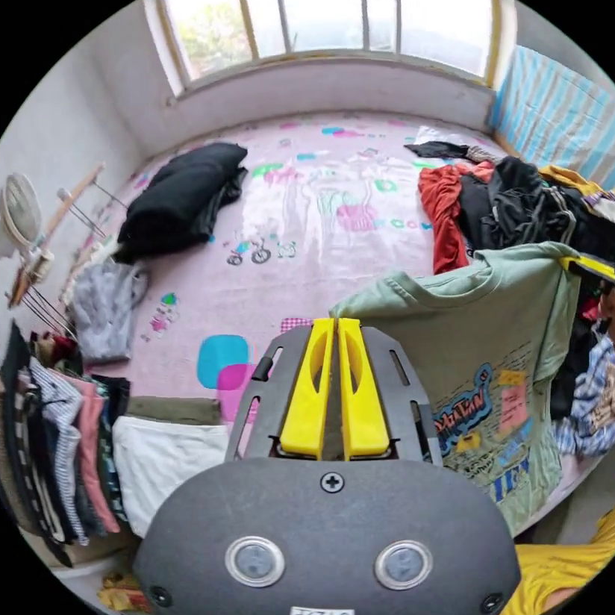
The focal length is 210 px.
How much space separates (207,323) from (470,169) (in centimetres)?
136.8

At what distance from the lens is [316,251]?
667 mm

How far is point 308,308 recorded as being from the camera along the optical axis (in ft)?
1.896

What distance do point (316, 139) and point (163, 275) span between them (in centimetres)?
119.2

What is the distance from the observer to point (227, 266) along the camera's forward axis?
0.692 metres

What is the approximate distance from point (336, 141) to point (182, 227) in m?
1.031

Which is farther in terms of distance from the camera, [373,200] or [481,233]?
[373,200]

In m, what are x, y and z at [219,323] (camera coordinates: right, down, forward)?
(-0.264, 0.045, 0.597)

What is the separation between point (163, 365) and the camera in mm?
560

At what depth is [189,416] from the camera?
440 mm

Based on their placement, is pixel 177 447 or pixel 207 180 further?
pixel 207 180

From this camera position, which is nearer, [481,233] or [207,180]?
[481,233]

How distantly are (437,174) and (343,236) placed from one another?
51.5 cm

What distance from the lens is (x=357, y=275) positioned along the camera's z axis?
0.605 meters

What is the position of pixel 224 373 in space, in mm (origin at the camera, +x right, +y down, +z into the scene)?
(-227, 174, 526)

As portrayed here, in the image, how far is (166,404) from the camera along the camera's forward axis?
1.513ft

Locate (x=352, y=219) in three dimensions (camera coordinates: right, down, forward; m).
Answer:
(0.159, -0.320, 0.717)

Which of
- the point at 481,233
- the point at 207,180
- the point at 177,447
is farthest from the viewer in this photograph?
the point at 207,180

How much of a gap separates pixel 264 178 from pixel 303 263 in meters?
0.614

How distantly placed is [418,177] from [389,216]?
0.378 meters

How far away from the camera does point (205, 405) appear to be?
1.498 feet

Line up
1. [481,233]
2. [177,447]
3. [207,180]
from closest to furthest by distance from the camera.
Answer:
[177,447] < [481,233] < [207,180]

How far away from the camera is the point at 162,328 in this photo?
24.48 inches
